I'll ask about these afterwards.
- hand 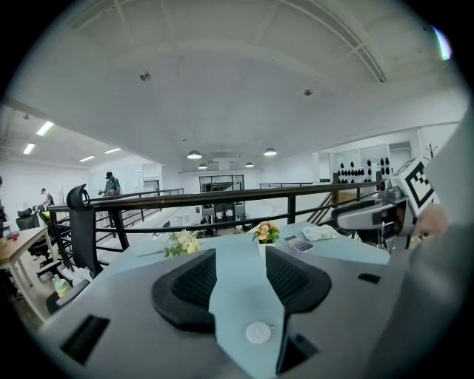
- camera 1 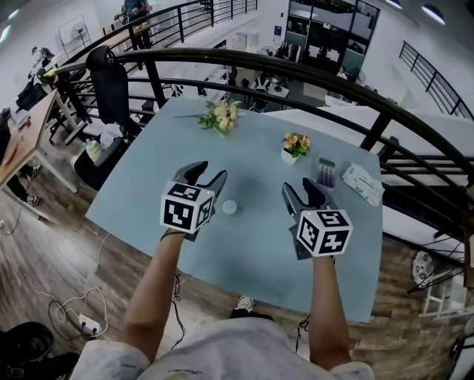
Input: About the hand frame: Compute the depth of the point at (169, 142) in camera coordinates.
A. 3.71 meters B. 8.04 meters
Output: A. 3.71 meters
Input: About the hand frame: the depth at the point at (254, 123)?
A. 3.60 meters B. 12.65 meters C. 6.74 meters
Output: A. 3.60 meters
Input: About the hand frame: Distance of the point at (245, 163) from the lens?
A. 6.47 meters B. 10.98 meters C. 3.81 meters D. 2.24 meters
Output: A. 6.47 meters
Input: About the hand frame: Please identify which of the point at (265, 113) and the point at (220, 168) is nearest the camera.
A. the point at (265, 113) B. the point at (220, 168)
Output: A. the point at (265, 113)
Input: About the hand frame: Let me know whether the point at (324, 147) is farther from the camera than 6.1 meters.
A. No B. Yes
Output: A. No
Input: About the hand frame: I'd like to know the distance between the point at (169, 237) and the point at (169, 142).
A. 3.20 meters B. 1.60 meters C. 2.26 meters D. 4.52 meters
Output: D. 4.52 meters
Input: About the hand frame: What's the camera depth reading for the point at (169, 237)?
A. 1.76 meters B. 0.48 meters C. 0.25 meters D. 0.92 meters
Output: B. 0.48 meters
